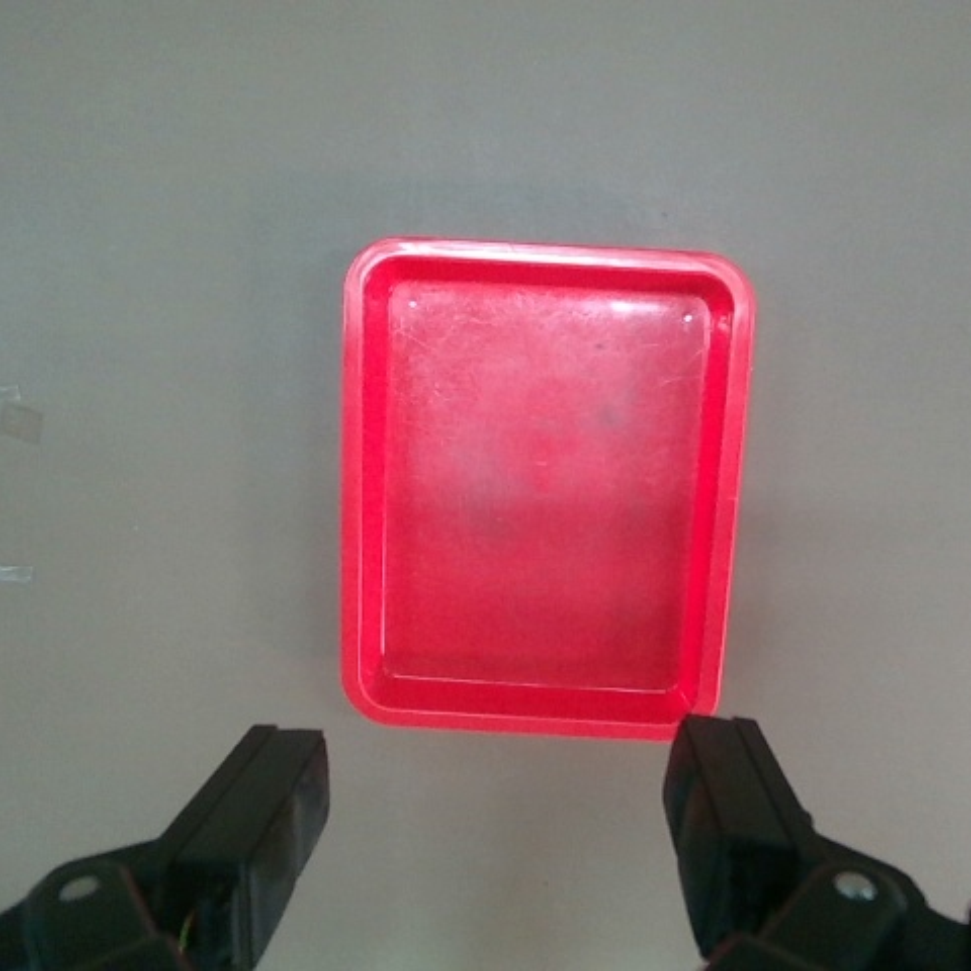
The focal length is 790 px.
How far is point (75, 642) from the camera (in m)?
0.578
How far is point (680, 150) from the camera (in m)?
0.512
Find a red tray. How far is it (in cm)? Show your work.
Location: (545, 413)
Edge pixels: (527, 730), (552, 247)
Span in pixels = √((552 − 527)² + (730 − 247)²) = 484 px
Actual span ≈ 33.0 cm
Depth = focal length × actual span / span in pixels = 790 × 33.0 / 484 = 53.9 cm
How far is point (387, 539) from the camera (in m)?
0.557
